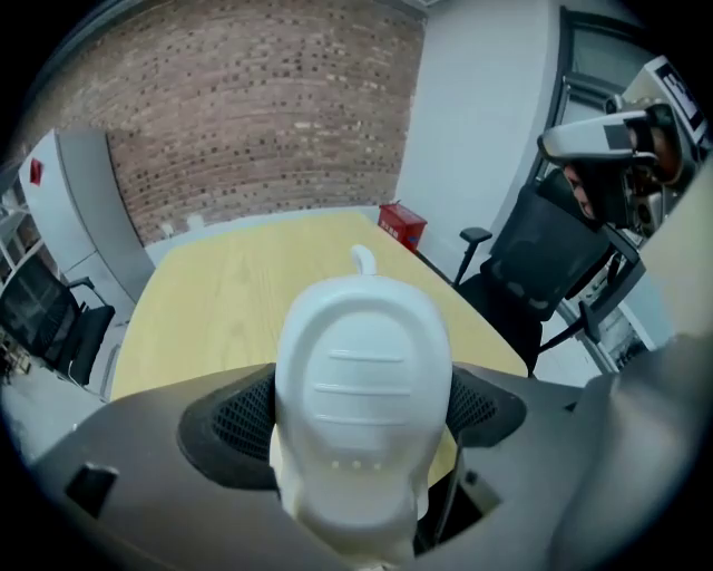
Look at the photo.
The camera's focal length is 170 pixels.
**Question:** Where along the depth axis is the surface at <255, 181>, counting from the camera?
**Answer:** roughly 110.8 centimeters

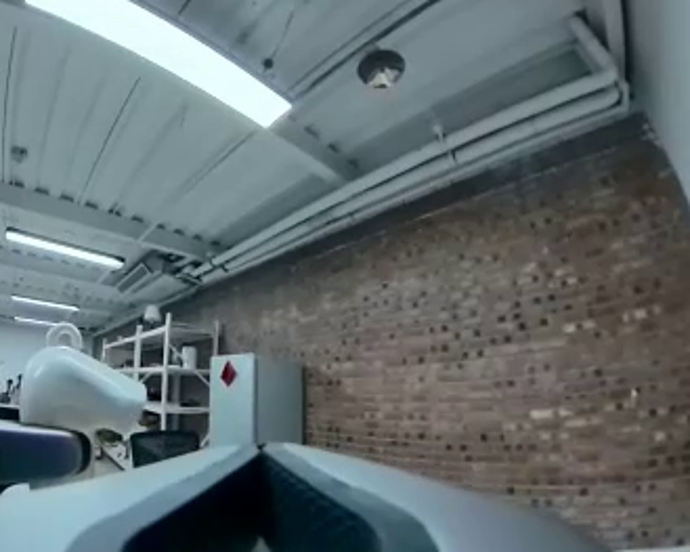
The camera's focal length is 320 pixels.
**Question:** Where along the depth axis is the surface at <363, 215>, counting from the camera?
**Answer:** roughly 234.6 centimeters

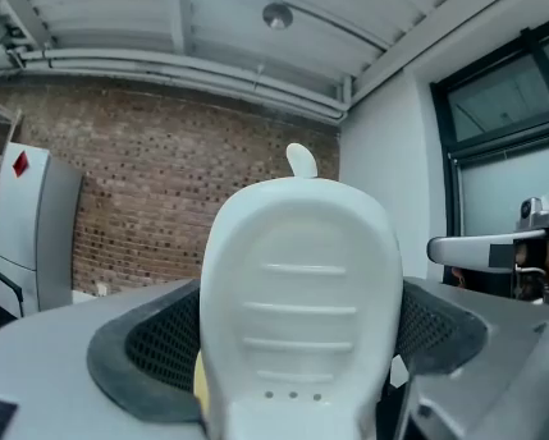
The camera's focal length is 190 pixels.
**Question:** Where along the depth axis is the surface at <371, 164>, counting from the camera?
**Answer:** roughly 159.4 centimeters

